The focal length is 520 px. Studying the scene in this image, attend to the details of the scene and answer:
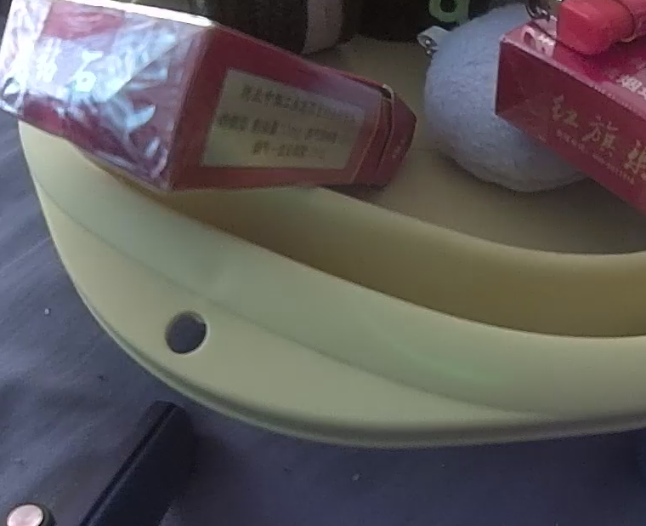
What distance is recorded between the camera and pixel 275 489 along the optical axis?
0.11 metres

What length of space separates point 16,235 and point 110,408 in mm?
70

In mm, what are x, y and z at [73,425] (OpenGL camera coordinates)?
(-63, -40, -114)

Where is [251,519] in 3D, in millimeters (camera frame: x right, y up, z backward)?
(-18, -56, -104)

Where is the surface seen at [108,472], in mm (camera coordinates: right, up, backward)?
(-42, -39, -86)

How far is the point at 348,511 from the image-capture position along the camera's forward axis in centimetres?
10.3

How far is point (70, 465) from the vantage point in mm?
109

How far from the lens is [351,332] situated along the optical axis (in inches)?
2.70

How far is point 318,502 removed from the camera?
10.5cm

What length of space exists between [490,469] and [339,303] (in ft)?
0.21

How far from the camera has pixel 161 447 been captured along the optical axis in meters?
0.10

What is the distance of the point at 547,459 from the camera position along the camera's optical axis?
0.10 m

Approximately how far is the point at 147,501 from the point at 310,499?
35 millimetres

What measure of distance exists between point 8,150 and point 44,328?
0.273 feet

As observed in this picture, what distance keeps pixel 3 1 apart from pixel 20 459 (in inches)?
9.39

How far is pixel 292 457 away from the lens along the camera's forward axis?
11.1 centimetres

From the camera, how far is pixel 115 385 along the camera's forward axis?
11.9 cm

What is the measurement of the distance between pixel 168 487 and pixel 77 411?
33mm
